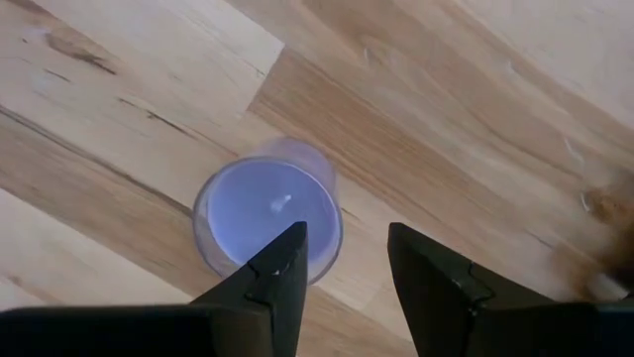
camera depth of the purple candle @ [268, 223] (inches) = 5.0
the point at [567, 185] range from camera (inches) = 5.9
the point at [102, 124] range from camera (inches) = 5.7
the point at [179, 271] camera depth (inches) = 6.6
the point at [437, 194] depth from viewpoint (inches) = 6.0
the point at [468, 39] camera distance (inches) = 5.2
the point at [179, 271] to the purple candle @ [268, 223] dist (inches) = 3.0
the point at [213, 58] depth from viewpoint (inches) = 5.3
